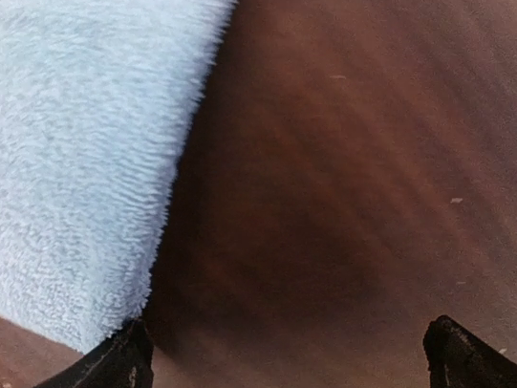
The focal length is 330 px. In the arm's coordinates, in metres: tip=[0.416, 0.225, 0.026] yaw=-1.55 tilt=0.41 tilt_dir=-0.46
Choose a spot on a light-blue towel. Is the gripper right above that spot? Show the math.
Light-blue towel: pixel (98, 34)
Spot straight below the gripper: (282, 322)
Gap right in the image: about -0.055 m
Gap up in the image: about 0.095 m
Image right, in the arm's axes = (cos(yaw), sin(yaw)) = (cos(-1.55), sin(-1.55)) = (0.021, -1.000)
Image up, in the arm's axes = (-sin(yaw), cos(yaw)) = (1.000, 0.021)
Move = gap right * image right + gap up * image up = -0.055 * (0.021, -1.000) + 0.095 * (1.000, 0.021) = (0.094, 0.057) m
New position = tip + move = (0.416, 0.225) + (0.094, 0.057) = (0.510, 0.282) m
Distance to move = sqrt(0.094^2 + 0.057^2) = 0.110 m
Lined up (within 0.02 m)? 0.110 >= 0.02, so no
